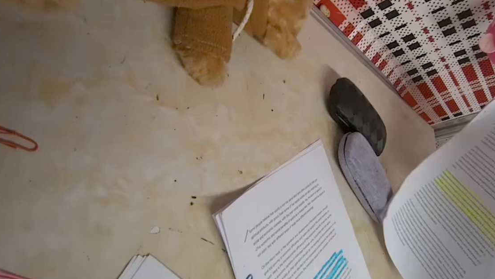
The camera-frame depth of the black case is 45.2 cm.
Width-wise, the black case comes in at 6.2 cm.
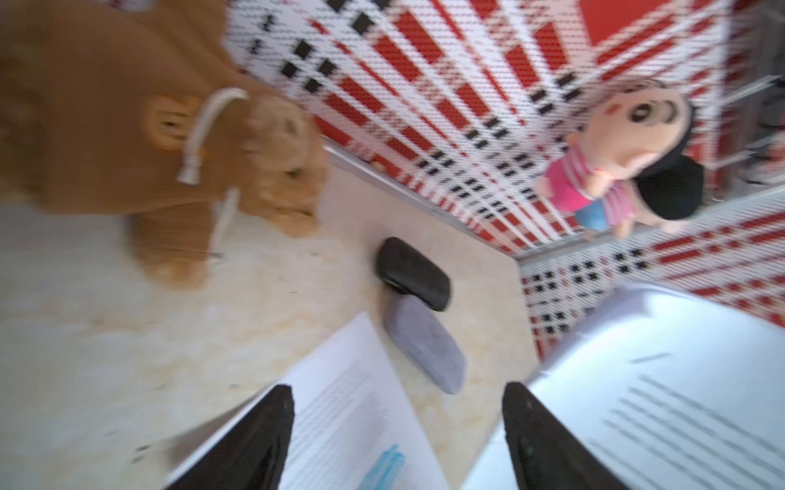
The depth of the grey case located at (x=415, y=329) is 35.8 cm.
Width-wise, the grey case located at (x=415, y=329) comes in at 6.2 cm.
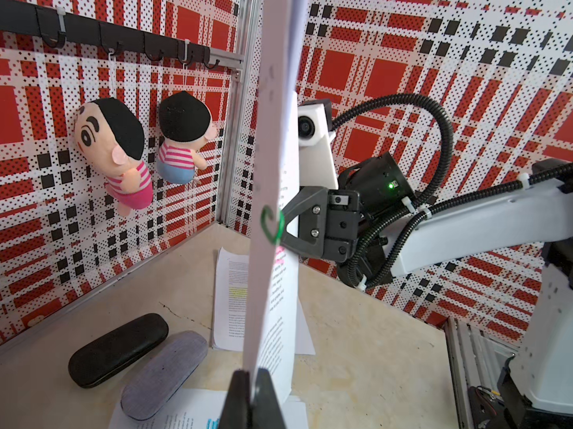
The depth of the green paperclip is 6.7 cm.
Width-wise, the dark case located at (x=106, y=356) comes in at 6.3 cm.
